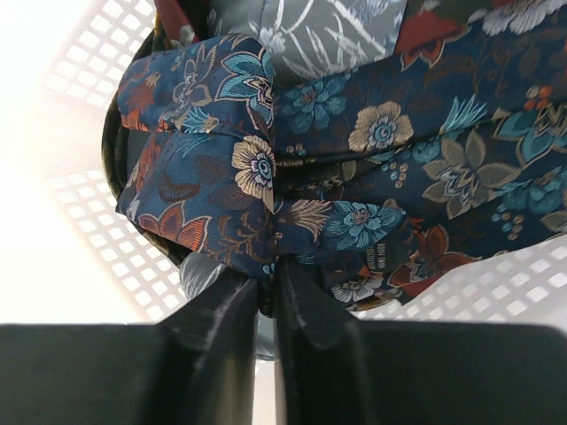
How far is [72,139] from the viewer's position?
0.308 m

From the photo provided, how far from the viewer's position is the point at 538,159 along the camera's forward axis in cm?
15.1

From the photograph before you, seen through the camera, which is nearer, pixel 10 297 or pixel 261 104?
pixel 261 104

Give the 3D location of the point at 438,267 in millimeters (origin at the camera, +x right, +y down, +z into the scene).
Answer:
(72, 26, 181)

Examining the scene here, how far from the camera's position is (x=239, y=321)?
0.083 meters

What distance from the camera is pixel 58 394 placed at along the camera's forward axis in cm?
2.9

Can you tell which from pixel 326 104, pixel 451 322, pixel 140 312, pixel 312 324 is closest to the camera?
pixel 451 322

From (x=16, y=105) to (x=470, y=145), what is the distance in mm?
348

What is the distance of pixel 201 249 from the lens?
11.3 cm

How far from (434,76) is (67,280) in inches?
12.65

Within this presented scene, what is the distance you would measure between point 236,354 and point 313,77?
137 millimetres

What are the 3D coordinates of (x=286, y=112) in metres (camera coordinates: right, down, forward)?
(0.001, -0.045, 0.170)

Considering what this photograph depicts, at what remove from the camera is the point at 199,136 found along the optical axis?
0.405 ft

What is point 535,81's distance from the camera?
139mm

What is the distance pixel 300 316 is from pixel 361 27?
0.134 m

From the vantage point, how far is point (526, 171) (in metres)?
0.153

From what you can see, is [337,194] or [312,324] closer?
[312,324]

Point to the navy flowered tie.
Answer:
(220, 186)
